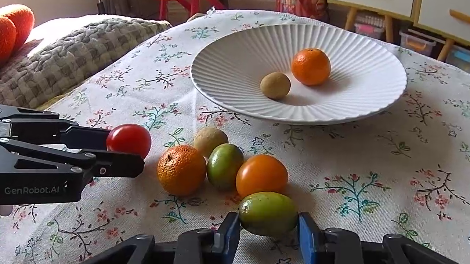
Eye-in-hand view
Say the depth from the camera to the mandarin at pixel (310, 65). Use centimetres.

25.9 centimetres

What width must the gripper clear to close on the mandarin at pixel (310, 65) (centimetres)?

4.1 centimetres

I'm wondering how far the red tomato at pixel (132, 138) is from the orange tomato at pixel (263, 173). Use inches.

4.1 inches

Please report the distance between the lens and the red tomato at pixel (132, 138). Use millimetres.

190 millimetres

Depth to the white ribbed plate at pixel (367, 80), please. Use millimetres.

254 millimetres

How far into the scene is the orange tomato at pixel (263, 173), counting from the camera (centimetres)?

17.3 centimetres

